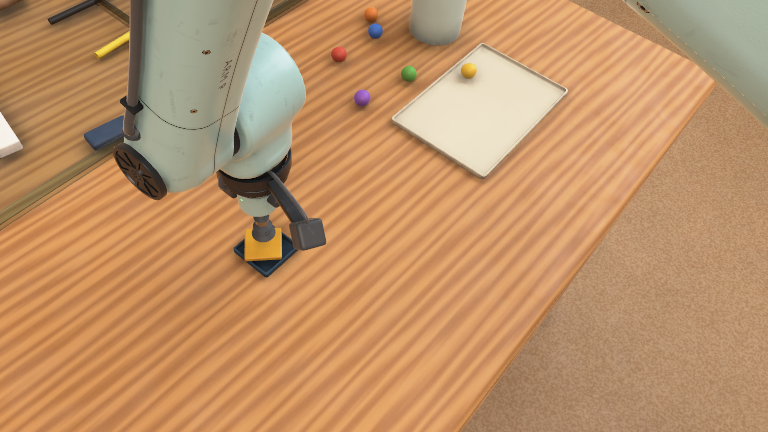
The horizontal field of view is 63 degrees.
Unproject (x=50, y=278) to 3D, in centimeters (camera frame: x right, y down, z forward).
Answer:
(-35.0, 6.6, 65.2)

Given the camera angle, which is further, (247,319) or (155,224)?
(155,224)

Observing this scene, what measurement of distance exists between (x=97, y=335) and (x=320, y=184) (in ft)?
0.964

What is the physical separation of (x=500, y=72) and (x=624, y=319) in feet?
2.898

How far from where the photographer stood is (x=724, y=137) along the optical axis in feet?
6.339

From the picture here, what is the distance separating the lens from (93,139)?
29.44 inches

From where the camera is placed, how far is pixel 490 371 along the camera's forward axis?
2.059 feet

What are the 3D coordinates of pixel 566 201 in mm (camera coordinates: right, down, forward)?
(225, -18, 767)

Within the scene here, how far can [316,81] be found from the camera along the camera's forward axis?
0.861 meters

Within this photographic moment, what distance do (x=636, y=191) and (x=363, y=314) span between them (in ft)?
1.304

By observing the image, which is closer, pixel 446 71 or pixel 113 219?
pixel 113 219

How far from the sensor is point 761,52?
0.139m

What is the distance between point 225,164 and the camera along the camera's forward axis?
1.708 ft

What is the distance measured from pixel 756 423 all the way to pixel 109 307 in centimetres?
139.5

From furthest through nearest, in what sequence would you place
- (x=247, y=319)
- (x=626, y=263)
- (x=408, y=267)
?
(x=626, y=263) → (x=408, y=267) → (x=247, y=319)

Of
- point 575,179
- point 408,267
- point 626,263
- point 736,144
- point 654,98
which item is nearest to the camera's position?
point 408,267

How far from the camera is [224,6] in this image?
0.285 m

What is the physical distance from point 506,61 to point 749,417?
41.46 inches

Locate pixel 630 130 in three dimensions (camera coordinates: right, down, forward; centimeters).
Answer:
(33.7, -11.7, 85.0)

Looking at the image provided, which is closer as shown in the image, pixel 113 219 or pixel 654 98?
pixel 113 219

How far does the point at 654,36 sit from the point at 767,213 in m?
0.788

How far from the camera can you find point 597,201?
2.528ft

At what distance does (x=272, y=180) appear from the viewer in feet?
1.789
